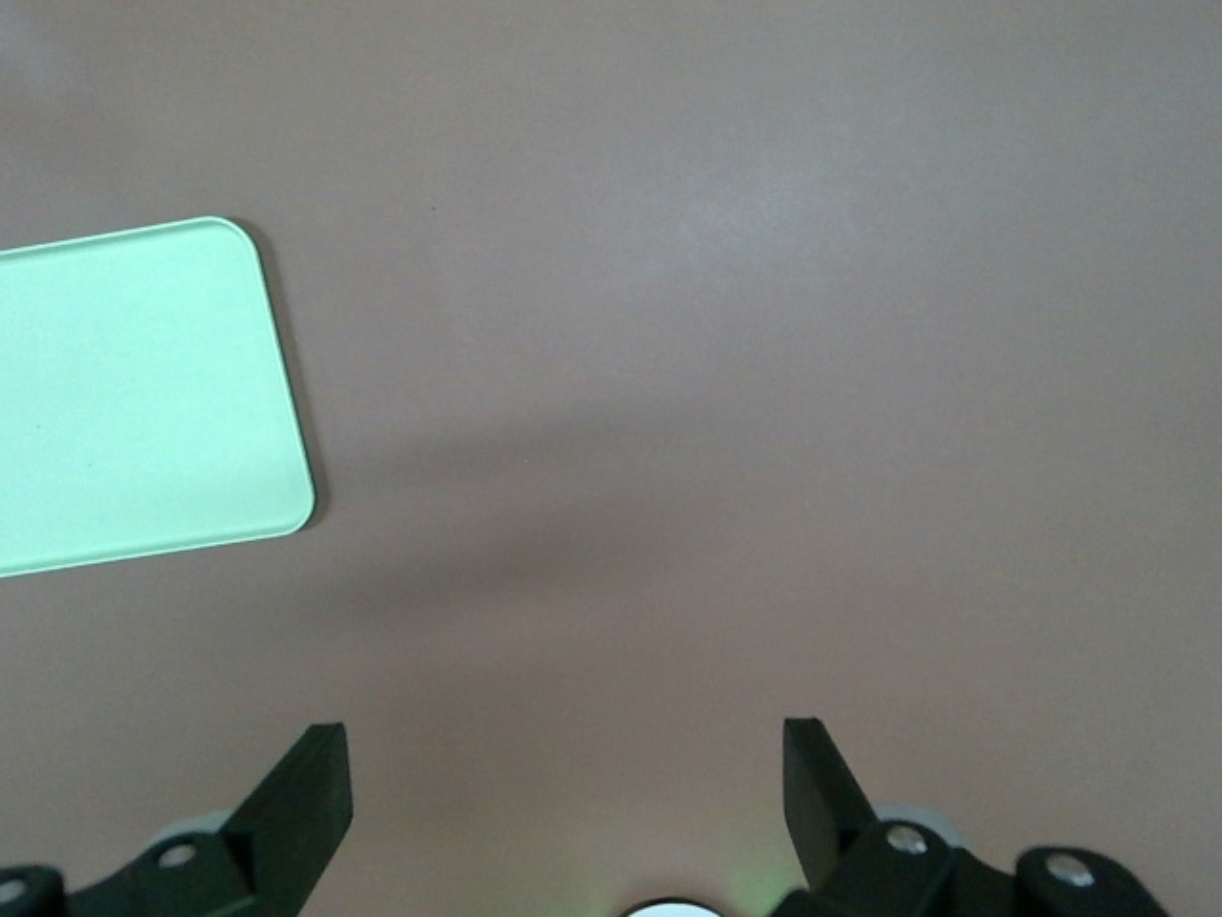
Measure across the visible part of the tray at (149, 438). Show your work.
Real size ≈ 26.7 cm
Opposite edges: (113, 234), (159, 552)
Size in pixels = √((159 − 113)² + (552 − 234)²) = 321 px
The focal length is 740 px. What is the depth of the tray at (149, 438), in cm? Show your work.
Distance from the camera = focal length × real size ÷ size in pixels = 740 × 26.7 ÷ 321 = 61.6 cm
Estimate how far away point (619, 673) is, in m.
0.658
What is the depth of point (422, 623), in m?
0.653
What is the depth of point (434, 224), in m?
0.586
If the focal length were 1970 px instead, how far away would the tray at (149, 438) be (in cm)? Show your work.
Distance from the camera = focal length × real size ÷ size in pixels = 1970 × 26.7 ÷ 321 = 163.9 cm
